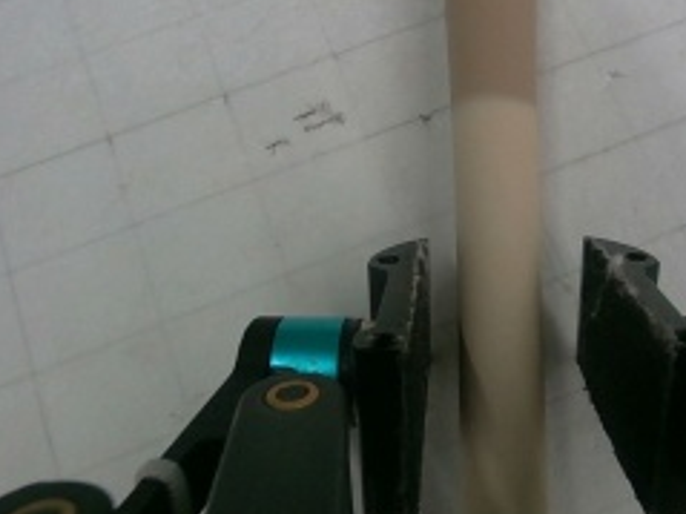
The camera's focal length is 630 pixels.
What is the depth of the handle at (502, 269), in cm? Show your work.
Real size: about 1.2 cm
Endpoints: (457, 270), (538, 269)
Size in pixels = sqrt((538 - 457)^2 + (270 - 269)^2) = 81 px
Depth = focal length * real size / size in pixels = 630 * 1.2 / 81 = 9.3 cm
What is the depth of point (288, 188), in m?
0.118
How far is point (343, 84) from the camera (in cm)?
12.3
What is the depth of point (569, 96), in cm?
12.1
